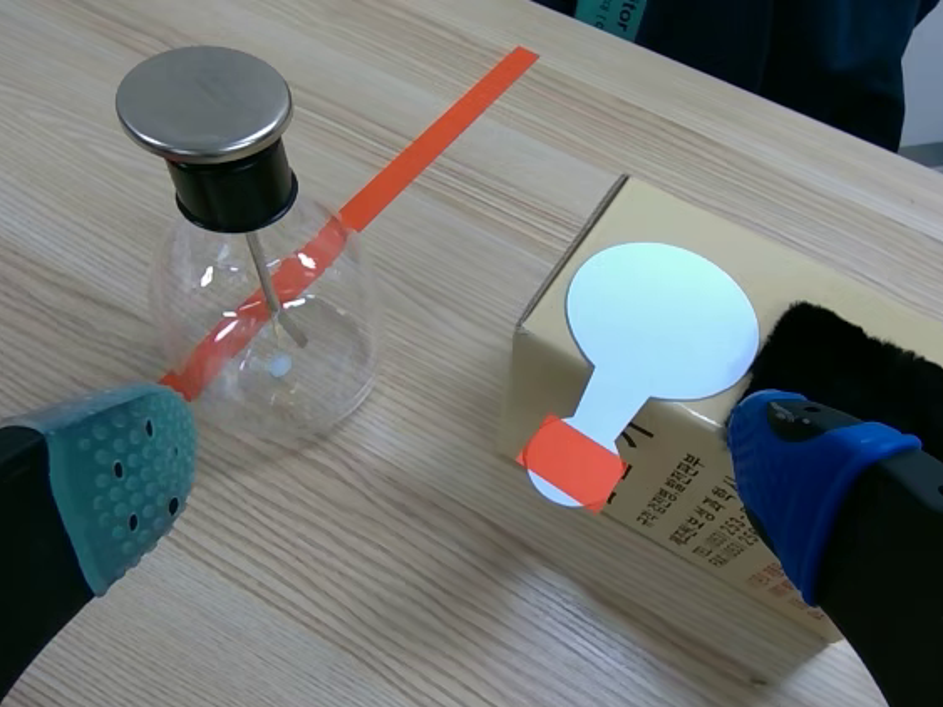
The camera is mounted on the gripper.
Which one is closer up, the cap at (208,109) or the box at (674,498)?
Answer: the cap
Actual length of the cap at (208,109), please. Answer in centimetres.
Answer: 5.8 cm
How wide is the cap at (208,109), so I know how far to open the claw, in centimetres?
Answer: 4.1 cm
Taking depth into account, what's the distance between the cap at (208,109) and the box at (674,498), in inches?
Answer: 8.3 in
